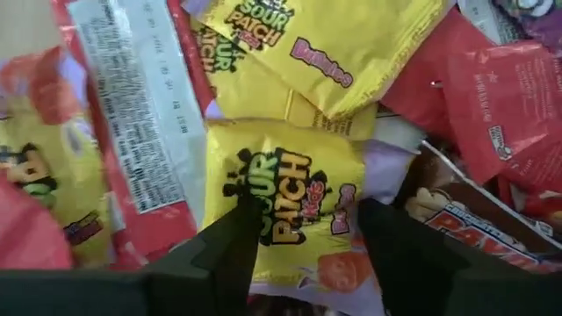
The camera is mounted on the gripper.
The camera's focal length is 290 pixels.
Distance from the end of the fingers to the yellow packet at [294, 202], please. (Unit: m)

0.012 m

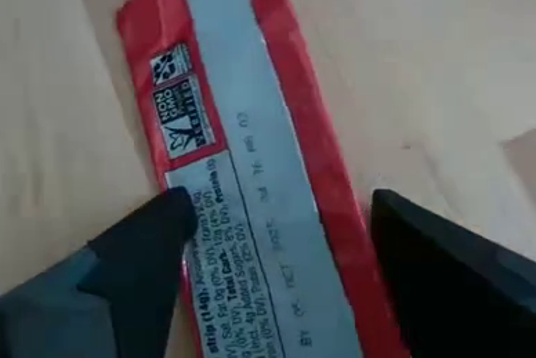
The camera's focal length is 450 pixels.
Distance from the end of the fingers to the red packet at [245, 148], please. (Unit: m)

0.021 m

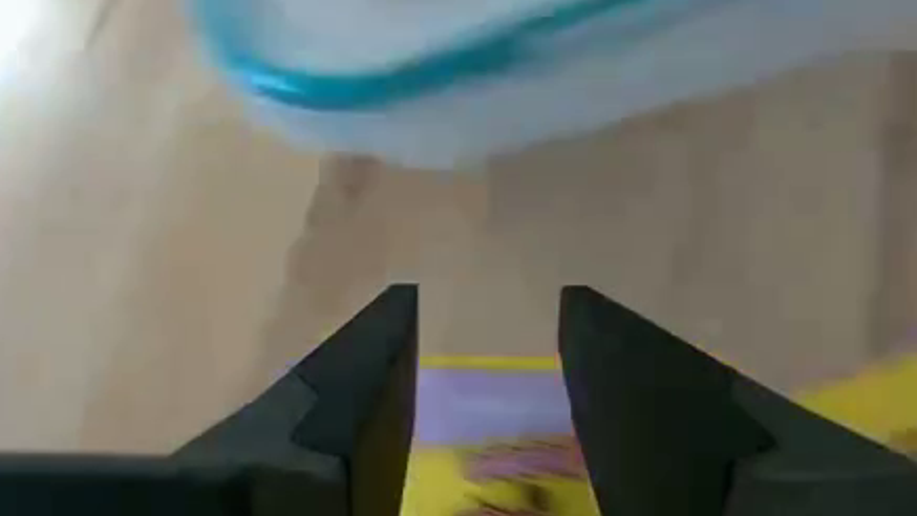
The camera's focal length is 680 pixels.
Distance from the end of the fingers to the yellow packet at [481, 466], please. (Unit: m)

0.056 m

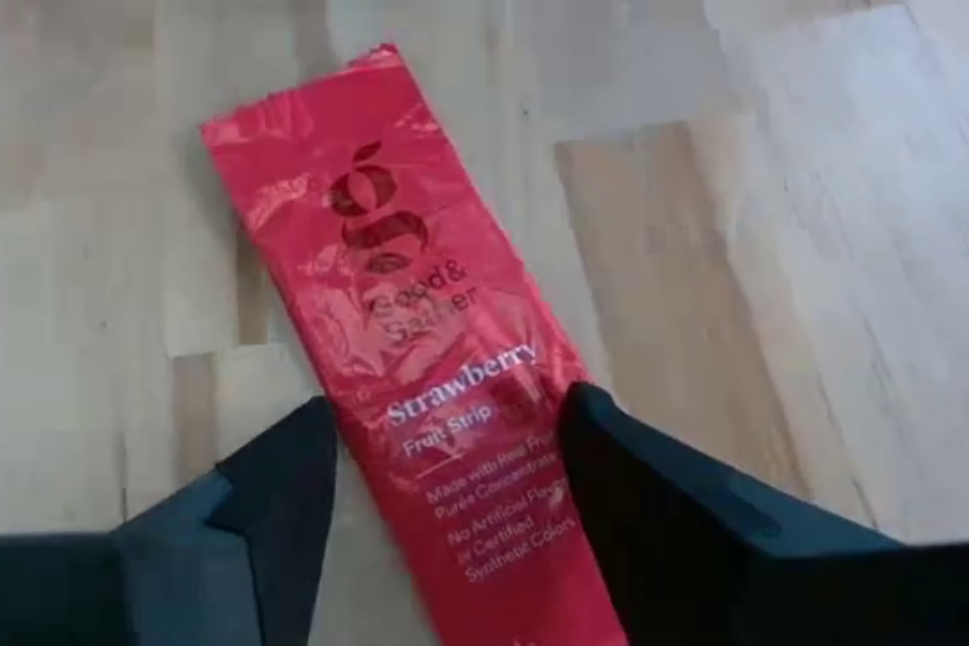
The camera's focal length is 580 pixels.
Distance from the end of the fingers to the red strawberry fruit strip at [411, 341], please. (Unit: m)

0.019 m

